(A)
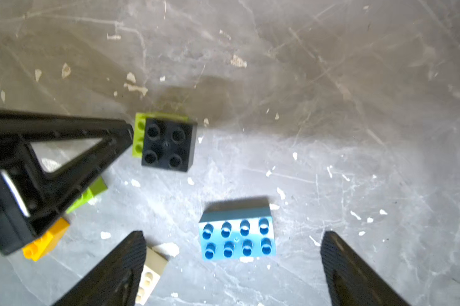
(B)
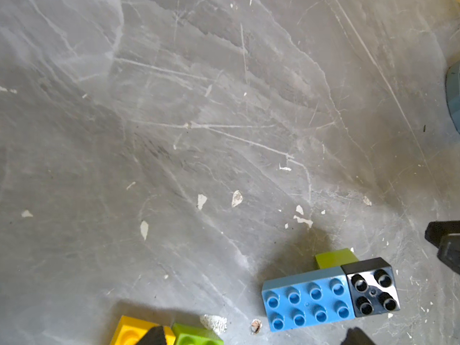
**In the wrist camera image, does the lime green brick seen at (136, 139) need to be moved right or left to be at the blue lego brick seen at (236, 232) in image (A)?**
right

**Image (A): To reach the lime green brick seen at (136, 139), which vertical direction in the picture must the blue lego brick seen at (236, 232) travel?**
up

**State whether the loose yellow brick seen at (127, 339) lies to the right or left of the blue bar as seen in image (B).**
left

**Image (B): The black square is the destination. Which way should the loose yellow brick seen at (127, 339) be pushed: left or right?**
right

